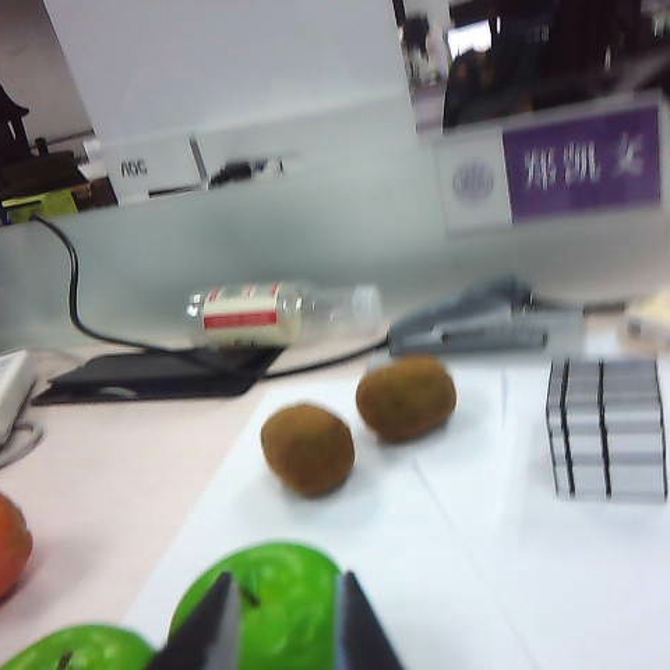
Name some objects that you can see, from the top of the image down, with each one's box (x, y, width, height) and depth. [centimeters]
1. purple name plate: [502, 106, 160, 119], 52.2 cm
2. clear plastic bottle: [187, 282, 195, 64], 63.0 cm
3. brown kiwi: [356, 355, 100, 87], 43.2 cm
4. silver cube: [546, 360, 123, 141], 33.8 cm
5. brown kiwi: [261, 403, 94, 94], 40.1 cm
6. green apple: [170, 543, 169, 127], 25.4 cm

